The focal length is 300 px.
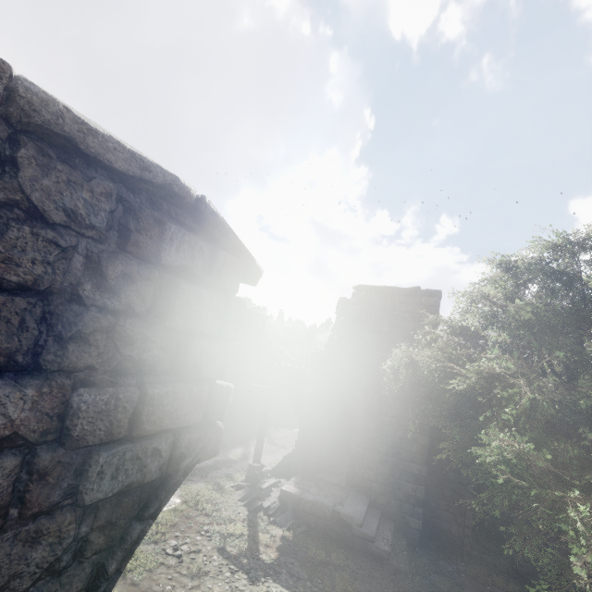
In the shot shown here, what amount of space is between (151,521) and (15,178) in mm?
2591

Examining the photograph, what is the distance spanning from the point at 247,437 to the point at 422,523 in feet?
45.5

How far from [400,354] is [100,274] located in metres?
8.22

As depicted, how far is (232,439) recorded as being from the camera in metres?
22.2

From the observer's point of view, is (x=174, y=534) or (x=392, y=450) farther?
(x=392, y=450)

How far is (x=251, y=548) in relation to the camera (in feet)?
31.4

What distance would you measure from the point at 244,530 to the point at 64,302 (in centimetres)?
1187

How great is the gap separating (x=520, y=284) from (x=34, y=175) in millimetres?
10718

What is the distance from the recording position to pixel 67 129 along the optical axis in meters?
1.69

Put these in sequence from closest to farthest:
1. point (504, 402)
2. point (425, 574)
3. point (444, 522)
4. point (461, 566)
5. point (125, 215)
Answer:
1. point (125, 215)
2. point (504, 402)
3. point (425, 574)
4. point (461, 566)
5. point (444, 522)

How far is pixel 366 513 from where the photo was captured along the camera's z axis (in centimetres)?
1228

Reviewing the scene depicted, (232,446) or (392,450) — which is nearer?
(392,450)

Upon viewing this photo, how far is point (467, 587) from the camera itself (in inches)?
406

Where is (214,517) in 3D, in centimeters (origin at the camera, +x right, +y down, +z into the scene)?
(-298, 805, 1076)

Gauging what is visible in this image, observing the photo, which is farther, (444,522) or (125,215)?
(444,522)

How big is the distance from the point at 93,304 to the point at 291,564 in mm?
11146

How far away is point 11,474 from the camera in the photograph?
1609 millimetres

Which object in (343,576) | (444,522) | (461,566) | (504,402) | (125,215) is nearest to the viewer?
(125,215)

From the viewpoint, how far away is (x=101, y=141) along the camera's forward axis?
185 cm

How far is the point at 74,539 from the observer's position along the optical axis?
192 centimetres

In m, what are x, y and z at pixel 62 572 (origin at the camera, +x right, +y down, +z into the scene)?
(-1.47, 1.74, 1.87)

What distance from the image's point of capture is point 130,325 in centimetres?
215

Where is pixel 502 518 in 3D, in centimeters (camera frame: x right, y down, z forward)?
(1032, 1110, 1477)
